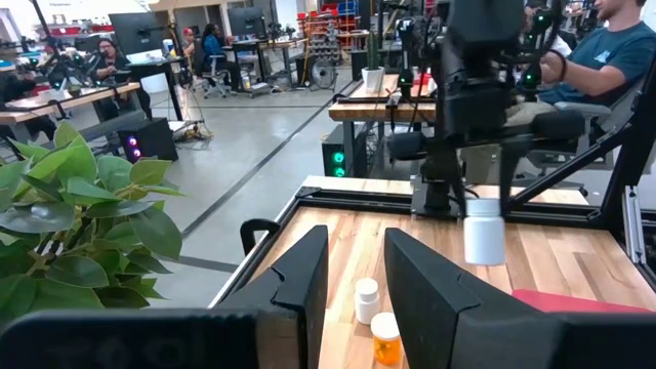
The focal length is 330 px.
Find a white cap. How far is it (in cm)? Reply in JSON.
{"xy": [383, 322], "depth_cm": 48.2}
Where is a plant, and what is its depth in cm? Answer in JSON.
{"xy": [85, 232], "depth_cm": 20.3}
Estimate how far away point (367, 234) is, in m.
0.79
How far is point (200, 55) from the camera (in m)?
5.71
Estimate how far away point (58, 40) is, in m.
3.53
